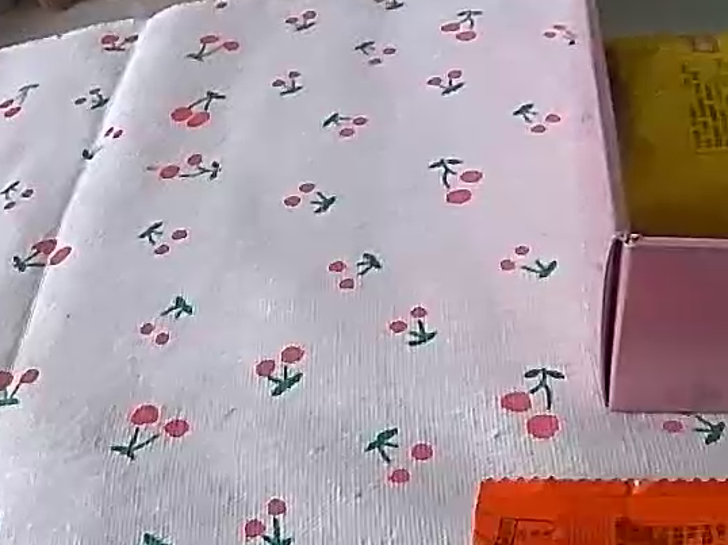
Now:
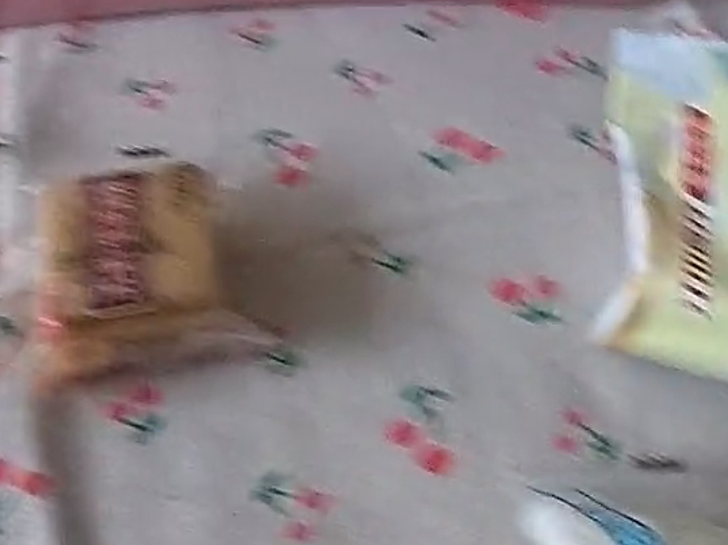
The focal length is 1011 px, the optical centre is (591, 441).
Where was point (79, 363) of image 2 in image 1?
out of view
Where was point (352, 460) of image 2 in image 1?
out of view
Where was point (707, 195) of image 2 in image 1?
out of view
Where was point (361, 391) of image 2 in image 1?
out of view
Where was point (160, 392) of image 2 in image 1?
out of view
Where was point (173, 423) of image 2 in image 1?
out of view
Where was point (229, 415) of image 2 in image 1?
out of view
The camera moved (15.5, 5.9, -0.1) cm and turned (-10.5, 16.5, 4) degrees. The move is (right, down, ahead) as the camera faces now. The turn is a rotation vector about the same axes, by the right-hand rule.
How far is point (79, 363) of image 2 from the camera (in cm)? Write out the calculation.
Same point in image 1: out of view, so can't triangulate
Depth by eye ≈ 16.5 cm
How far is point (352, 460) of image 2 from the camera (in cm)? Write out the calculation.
Same point in image 1: out of view, so can't triangulate
Depth by eye ≈ 18.2 cm
